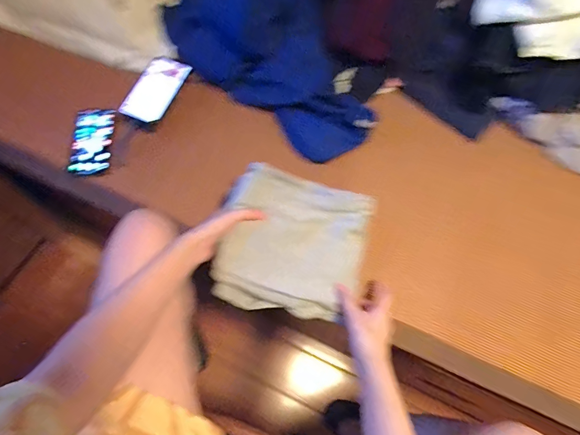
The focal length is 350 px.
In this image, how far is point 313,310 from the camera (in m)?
0.56

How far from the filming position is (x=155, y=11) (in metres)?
0.79

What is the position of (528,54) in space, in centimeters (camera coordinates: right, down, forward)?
(44.3, -30.6, 70.7)

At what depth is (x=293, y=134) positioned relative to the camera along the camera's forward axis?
717 mm

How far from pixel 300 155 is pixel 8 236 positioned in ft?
2.51

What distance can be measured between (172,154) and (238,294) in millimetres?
327

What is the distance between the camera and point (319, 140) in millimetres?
729

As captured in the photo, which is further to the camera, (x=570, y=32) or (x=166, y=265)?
(x=570, y=32)

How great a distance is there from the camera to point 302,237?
0.56 meters

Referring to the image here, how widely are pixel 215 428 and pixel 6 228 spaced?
73.9 cm

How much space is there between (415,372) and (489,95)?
27.16 inches

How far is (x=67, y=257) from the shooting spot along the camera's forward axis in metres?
1.00

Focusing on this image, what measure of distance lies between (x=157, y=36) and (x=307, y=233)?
2.035ft

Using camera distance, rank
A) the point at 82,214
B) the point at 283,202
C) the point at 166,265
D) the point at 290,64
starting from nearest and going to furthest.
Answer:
the point at 166,265
the point at 283,202
the point at 290,64
the point at 82,214

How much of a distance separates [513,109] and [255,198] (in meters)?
0.61

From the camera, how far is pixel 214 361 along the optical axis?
2.984ft

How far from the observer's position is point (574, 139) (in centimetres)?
76.5

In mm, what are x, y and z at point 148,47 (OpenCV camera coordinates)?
(-339, -406, 801)

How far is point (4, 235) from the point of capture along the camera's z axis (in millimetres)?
814

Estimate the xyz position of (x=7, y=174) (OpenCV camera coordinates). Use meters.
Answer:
(-0.617, -0.094, 0.699)

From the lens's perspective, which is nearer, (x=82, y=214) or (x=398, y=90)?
(x=398, y=90)

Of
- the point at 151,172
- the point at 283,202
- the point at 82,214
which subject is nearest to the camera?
the point at 283,202
